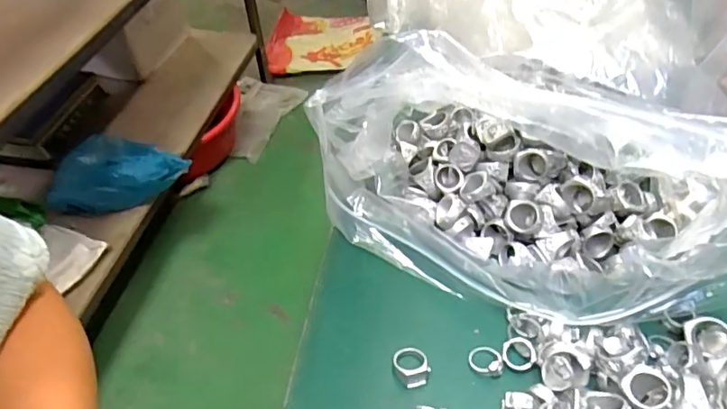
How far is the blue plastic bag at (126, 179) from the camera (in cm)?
119.6
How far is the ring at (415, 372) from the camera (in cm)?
35.5
